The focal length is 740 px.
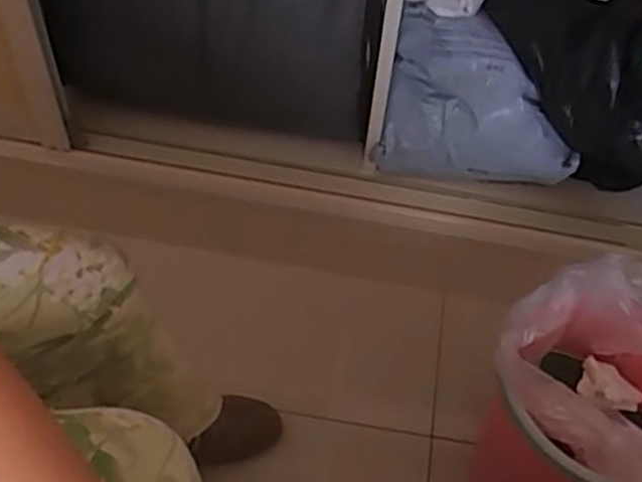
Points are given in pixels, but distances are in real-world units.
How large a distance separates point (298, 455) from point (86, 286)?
1.734ft

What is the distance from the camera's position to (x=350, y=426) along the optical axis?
1002 mm

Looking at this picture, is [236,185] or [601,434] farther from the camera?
[236,185]

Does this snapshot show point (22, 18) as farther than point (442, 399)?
No

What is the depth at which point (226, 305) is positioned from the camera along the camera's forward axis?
1.28 m

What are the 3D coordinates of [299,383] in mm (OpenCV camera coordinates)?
(-40, 280, 1427)

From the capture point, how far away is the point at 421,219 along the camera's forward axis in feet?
3.50

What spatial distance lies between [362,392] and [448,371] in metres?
0.18

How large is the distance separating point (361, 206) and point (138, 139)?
334mm

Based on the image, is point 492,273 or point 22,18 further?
point 492,273

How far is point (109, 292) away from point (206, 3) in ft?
1.77

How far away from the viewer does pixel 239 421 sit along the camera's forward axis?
0.94 metres

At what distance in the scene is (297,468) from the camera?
101.8 centimetres

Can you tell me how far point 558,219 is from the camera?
1.08 m

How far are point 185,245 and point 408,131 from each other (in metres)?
0.39

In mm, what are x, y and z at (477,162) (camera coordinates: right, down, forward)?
(229, -113, 1067)

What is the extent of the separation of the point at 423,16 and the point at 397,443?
59.5cm

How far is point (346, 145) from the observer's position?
111.3cm

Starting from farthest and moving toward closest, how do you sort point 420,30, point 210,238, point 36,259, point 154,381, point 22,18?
point 210,238 > point 420,30 > point 22,18 > point 154,381 > point 36,259

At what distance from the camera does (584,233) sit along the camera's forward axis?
1060 mm

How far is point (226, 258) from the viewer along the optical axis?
1191 mm

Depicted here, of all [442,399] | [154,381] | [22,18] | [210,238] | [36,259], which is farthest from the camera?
[442,399]

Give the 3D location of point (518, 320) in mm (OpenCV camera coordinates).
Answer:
(207, 83, 753)
